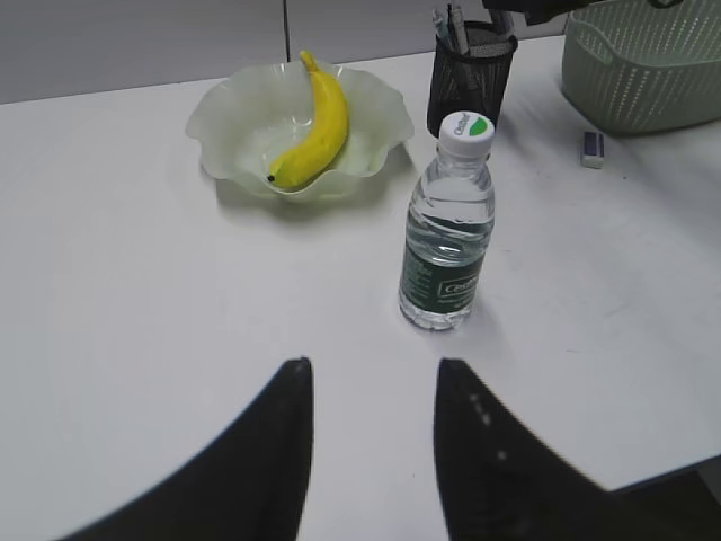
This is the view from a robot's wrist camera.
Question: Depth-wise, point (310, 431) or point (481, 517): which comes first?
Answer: Point (481, 517).

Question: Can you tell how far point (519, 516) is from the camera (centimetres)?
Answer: 6.5 centimeters.

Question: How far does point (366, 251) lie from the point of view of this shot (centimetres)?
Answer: 49.1 centimeters.

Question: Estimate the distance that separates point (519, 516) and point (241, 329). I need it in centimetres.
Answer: 38.4 centimeters.

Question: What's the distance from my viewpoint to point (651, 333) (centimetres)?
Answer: 43.7 centimeters.

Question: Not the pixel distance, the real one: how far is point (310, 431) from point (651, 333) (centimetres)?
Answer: 40.2 centimeters.

